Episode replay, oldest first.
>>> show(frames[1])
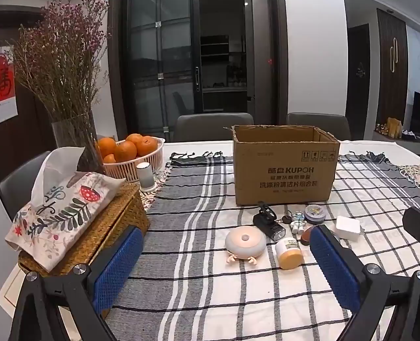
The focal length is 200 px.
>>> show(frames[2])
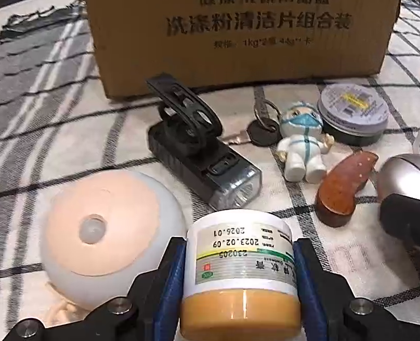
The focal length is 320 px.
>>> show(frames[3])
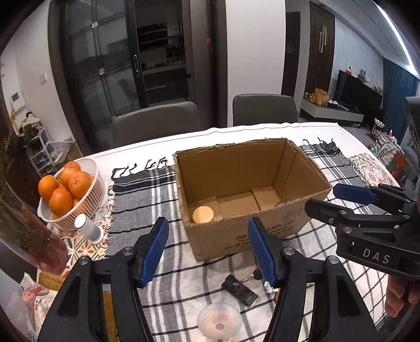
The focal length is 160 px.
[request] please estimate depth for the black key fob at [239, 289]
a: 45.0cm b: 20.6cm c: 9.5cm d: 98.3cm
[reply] b
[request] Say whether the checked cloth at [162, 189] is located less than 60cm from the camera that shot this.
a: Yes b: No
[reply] a
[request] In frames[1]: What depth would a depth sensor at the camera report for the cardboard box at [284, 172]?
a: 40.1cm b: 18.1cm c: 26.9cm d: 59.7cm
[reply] a
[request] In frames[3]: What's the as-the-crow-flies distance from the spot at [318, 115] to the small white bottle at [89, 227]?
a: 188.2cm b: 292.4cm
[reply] b
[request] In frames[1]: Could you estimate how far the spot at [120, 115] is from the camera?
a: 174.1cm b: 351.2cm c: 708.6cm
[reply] a
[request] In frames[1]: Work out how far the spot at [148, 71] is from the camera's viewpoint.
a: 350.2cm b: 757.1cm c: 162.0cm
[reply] c
